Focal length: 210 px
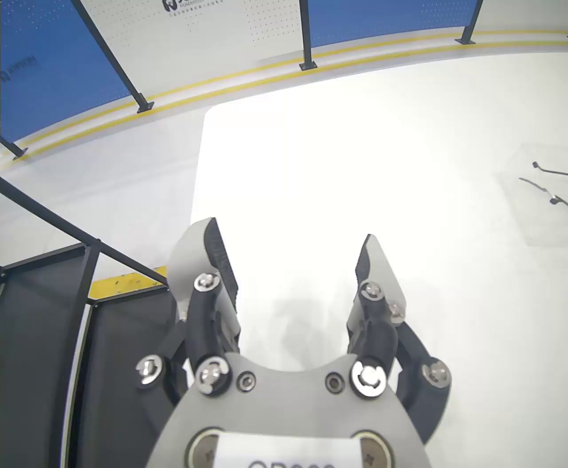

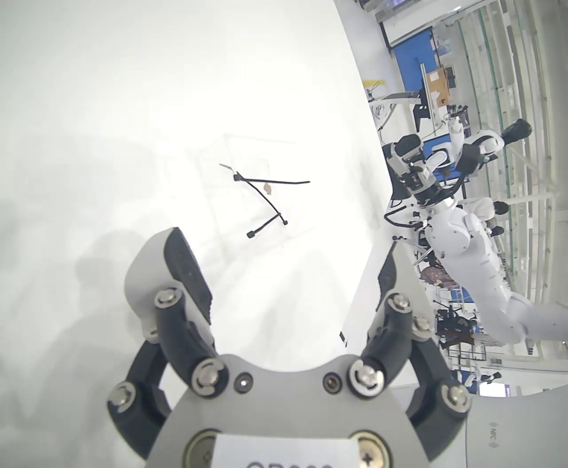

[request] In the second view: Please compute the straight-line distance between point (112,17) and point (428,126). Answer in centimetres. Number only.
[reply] 265.6
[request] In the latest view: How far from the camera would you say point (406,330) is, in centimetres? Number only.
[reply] 7.5
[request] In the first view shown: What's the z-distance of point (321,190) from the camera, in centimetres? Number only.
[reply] 25.0
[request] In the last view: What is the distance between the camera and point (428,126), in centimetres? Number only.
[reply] 207.9
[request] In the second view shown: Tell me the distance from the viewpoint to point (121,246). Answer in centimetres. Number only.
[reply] 13.0
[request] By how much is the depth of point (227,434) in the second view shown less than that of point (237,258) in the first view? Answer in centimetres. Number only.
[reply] 17.0
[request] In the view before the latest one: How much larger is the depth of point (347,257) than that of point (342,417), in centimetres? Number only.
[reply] 15.1
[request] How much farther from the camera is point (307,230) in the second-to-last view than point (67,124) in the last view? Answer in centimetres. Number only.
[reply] 11.0
